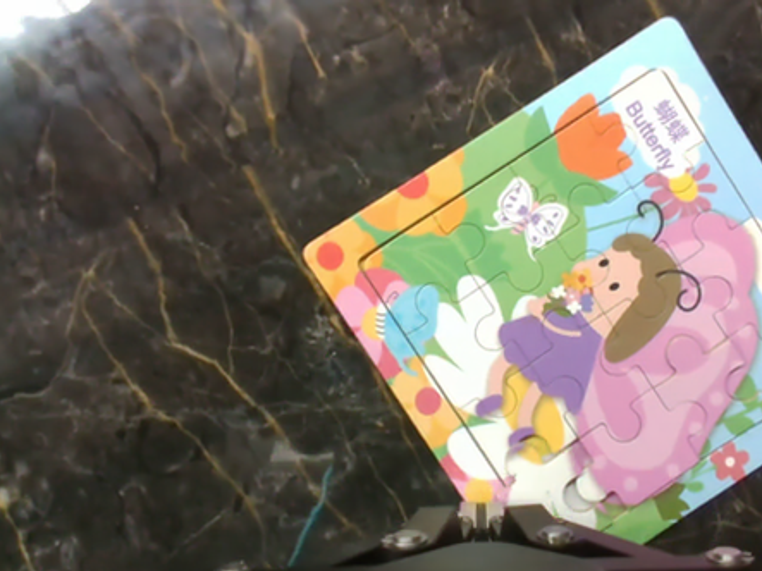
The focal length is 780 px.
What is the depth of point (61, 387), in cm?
25.4
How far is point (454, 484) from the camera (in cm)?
26.4
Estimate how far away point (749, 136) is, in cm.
26.9
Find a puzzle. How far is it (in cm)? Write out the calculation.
Location: (580, 286)
Endpoints: (486, 134), (715, 494)
Size in the image = √((715 − 486)² + (494 − 134)²) = 427 px
True size ≈ 14.7 cm
Distance from the camera = focal length × true size / size in the image = 780 × 14.7 / 427 = 26.9 cm
